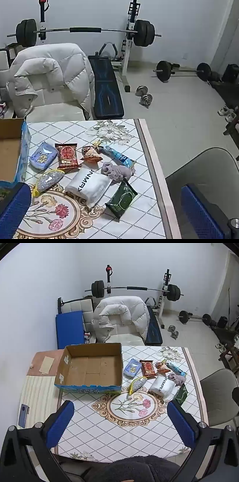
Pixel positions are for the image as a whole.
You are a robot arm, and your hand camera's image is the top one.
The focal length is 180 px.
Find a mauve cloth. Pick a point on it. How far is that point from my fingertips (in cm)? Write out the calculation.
Where the fingertips would meet: pixel (107, 182), depth ≈ 12.9 cm
Mauve cloth: pixel (116, 171), depth ≈ 65.0 cm
Ahead = object depth − fingertip depth = 65.0 − 12.9 = 52.1 cm
Right of the fingertips ≈ 3.9 cm
Down from the fingertips ≈ 10.3 cm
Straight-line distance = √(ahead² + right² + down²) = √(52.1² + 3.9² + 10.3²) = 53.3 cm
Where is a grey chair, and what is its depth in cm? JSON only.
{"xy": [208, 185], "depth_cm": 65.3}
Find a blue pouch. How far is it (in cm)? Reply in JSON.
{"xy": [44, 157], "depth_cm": 65.2}
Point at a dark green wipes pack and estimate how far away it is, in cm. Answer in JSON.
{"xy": [121, 198], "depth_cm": 55.0}
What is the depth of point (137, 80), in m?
2.407
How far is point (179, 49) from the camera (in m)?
2.447
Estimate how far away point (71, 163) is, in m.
0.651
